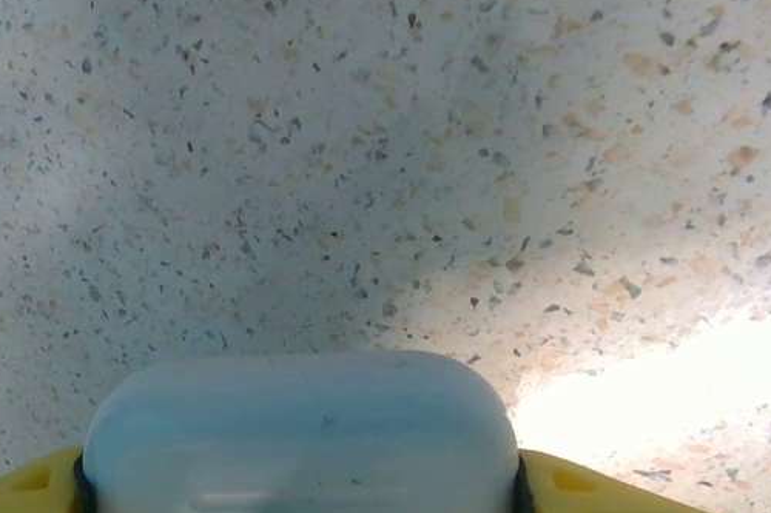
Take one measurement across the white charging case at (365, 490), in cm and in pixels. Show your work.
Real size ≈ 5.4 cm
Opposite edges: (98, 497), (511, 487)
Size in pixels = √((511 − 98)² + (497 − 487)²) = 413 px
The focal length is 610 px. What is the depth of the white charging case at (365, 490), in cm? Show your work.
Distance = focal length × real size ÷ size in pixels = 610 × 5.4 ÷ 413 = 8.0 cm
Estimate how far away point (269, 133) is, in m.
0.13
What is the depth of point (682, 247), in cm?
10.6
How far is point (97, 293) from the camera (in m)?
0.17
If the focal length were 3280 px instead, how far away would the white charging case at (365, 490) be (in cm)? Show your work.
Distance = focal length × real size ÷ size in pixels = 3280 × 5.4 ÷ 413 = 42.9 cm
